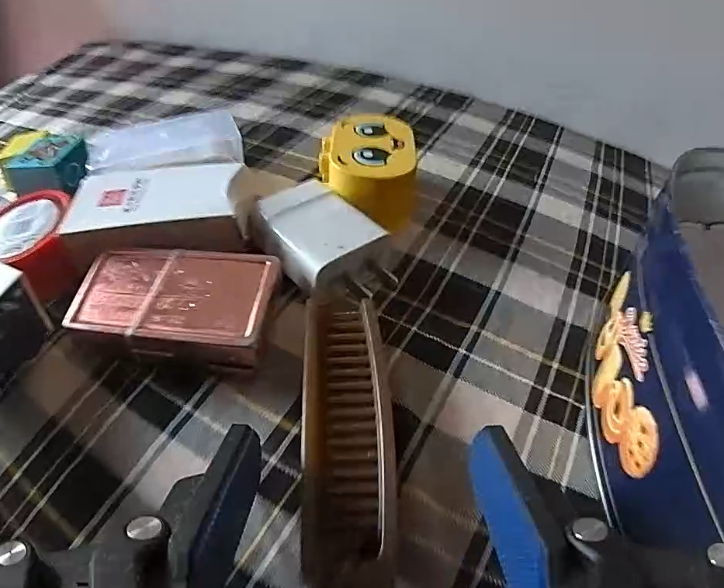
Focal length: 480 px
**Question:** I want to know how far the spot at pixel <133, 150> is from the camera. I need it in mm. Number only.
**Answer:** 217

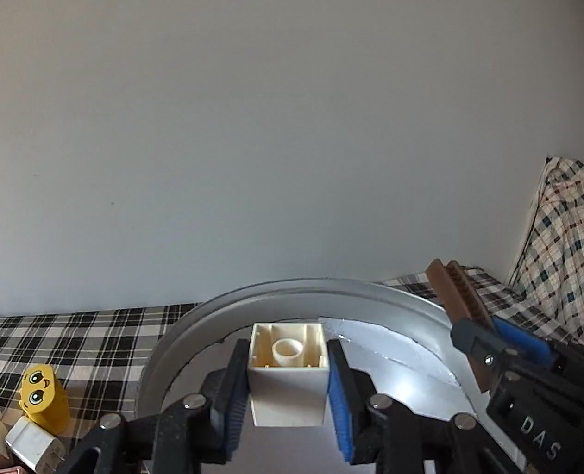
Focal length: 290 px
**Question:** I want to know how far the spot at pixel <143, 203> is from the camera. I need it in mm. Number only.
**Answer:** 296

